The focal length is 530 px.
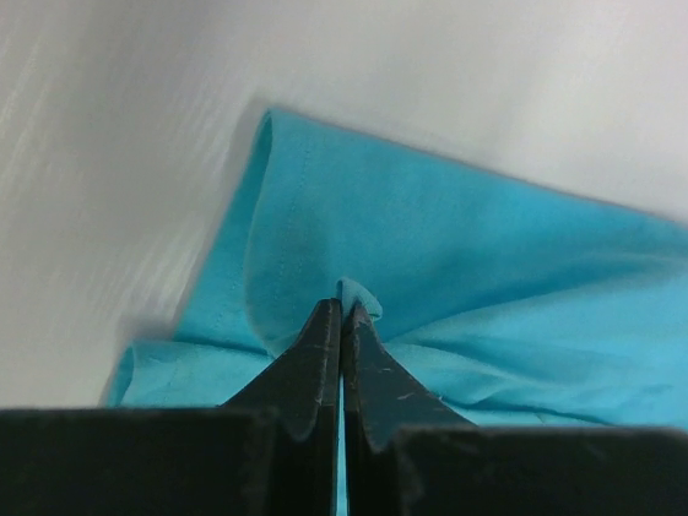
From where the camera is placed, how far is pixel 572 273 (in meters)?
0.224

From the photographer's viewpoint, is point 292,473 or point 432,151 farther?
point 432,151

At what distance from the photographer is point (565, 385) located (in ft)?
0.802

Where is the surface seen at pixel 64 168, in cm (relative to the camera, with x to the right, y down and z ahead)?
(-8.3, -2.6, 15.4)

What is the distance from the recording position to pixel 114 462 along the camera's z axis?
32 mm

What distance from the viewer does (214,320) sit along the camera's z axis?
0.184 meters

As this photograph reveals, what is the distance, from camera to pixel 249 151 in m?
0.170

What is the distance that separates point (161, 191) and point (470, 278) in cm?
12.2

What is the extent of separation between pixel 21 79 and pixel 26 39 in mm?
11

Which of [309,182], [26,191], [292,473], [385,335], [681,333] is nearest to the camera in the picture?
[292,473]

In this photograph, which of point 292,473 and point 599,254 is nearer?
point 292,473

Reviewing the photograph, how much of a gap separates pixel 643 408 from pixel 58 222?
0.281m

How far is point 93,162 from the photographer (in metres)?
0.157

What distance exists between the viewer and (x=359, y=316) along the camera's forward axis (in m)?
0.133

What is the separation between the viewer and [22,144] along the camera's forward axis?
0.149m

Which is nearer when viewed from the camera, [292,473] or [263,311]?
[292,473]

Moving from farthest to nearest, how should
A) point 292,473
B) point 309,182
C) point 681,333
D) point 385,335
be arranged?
point 681,333, point 385,335, point 309,182, point 292,473

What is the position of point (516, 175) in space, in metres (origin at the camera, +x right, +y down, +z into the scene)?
(0.067, -0.032, 0.206)

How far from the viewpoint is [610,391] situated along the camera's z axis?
0.258 m

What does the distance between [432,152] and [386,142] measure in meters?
0.019

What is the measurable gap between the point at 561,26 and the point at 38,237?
192 mm

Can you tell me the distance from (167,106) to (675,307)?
23.2 cm

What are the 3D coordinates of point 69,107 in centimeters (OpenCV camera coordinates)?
(-7.9, -4.3, 15.0)
